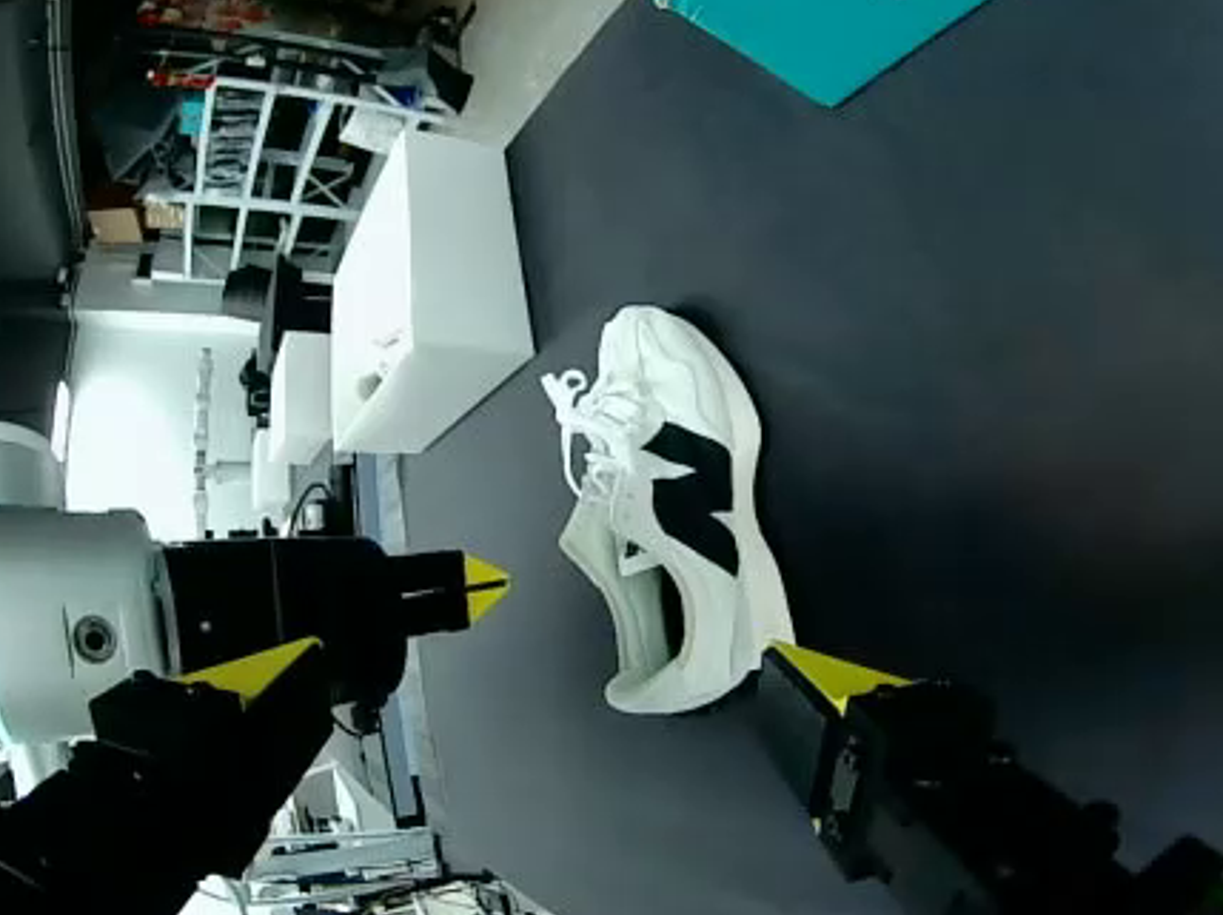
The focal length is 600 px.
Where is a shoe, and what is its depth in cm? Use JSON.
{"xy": [668, 423], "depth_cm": 38.6}
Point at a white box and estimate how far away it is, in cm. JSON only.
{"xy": [429, 295], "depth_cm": 59.3}
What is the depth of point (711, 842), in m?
0.389
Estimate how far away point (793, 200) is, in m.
0.359
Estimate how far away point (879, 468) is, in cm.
30.9
